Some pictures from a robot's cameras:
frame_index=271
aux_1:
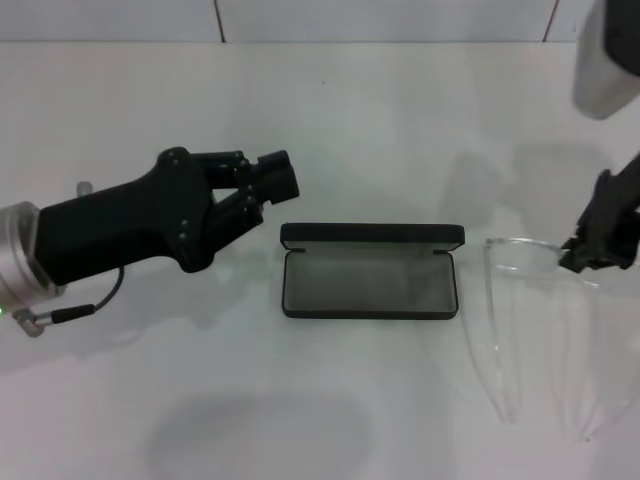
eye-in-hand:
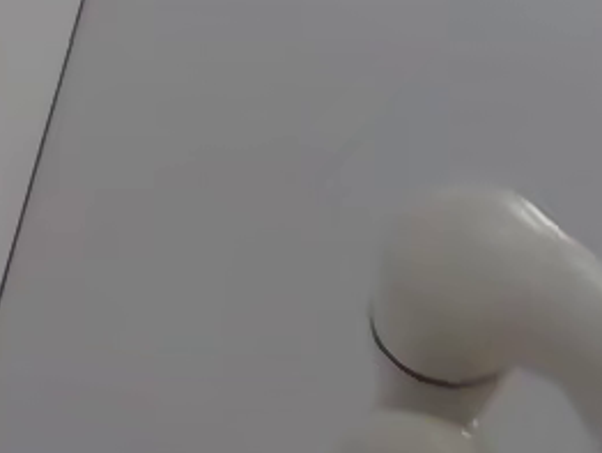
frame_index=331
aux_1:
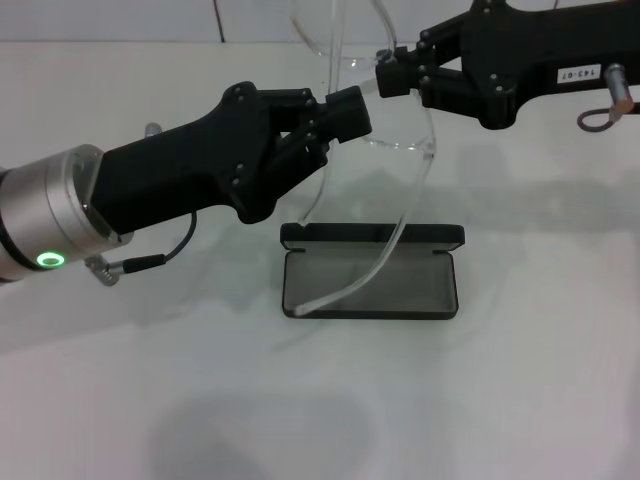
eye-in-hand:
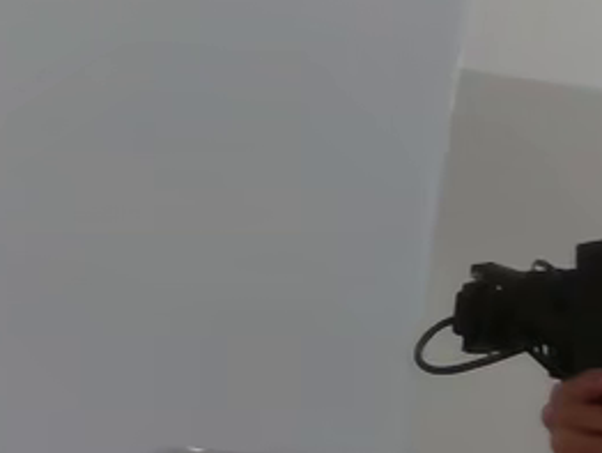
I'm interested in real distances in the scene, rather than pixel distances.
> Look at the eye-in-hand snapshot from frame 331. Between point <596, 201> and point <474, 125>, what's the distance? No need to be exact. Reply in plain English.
The segment joining point <596, 201> and point <474, 125> has a length of 19 cm.
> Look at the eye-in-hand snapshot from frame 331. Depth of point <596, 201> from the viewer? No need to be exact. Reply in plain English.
Measured from the camera, point <596, 201> is 192 cm away.
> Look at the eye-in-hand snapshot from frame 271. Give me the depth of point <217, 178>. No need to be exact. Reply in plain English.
The distance between the camera and point <217, 178> comes out to 92 cm.
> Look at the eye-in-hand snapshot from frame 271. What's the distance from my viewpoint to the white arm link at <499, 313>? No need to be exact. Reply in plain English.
From the lens, the white arm link at <499, 313> is about 56 cm away.
